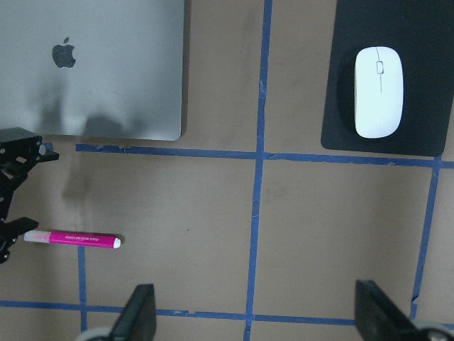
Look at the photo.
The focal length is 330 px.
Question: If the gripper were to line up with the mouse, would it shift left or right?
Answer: Right.

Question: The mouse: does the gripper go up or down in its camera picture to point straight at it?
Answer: Up.

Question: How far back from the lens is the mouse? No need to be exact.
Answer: 40 cm.

